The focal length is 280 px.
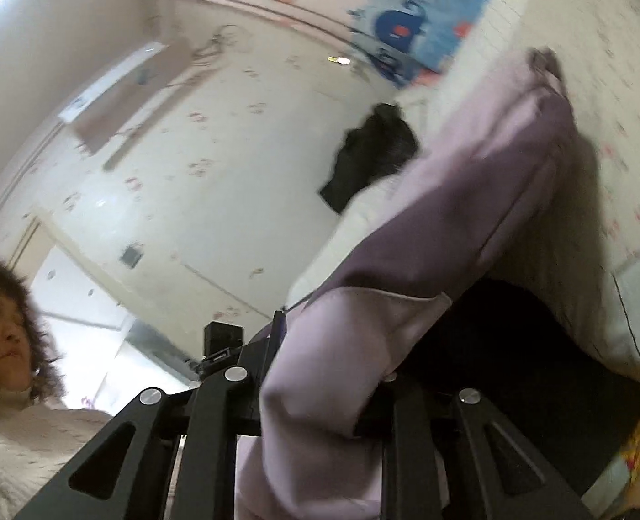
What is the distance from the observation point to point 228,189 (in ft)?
4.222

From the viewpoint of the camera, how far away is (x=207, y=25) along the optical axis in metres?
1.330

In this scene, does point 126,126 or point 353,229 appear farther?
point 126,126

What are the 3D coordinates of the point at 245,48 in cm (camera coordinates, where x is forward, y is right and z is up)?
(144.4, -48.0, 140.0)

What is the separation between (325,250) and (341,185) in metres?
0.431

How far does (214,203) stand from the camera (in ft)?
4.116

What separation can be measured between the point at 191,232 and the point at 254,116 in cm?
75.2

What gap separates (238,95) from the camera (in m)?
1.438

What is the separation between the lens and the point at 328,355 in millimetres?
77

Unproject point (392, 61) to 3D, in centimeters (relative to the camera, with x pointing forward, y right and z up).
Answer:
(110.3, 36.6, 95.6)

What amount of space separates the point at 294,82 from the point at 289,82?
0.029 metres

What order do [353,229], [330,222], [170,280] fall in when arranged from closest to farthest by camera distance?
[353,229], [170,280], [330,222]

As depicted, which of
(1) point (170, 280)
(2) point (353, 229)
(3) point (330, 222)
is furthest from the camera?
(3) point (330, 222)

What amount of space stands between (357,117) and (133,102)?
1.349 metres

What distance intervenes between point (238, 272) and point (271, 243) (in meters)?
0.196

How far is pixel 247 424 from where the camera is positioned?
6.8 cm

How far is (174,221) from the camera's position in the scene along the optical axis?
1.186 metres

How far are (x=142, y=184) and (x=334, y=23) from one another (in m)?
1.239

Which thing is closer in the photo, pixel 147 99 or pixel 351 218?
pixel 351 218

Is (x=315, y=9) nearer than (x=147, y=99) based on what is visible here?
Yes

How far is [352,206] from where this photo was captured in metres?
1.045

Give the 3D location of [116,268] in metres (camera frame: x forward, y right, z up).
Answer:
(1.059, -0.933, -0.048)

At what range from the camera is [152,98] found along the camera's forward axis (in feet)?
4.237
